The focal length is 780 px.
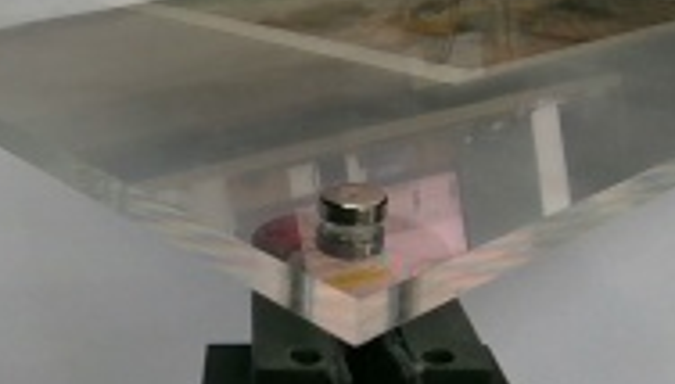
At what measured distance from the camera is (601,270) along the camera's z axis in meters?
0.26

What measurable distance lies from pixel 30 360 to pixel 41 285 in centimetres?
2.3

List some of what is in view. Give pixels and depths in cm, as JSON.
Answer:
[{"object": "small metal cap", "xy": [353, 217], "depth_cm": 9.1}]

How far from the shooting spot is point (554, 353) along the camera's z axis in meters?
0.22

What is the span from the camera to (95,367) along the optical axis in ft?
0.56

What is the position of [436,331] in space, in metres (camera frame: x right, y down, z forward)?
(0.010, 0.015, 0.083)

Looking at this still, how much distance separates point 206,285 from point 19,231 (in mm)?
51

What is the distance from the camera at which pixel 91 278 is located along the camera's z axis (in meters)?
0.19

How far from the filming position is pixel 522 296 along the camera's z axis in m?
0.24

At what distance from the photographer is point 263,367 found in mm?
77

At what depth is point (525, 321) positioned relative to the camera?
0.760ft

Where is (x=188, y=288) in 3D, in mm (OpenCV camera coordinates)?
(-39, 25, 198)

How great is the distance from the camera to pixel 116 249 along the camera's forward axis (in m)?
0.20
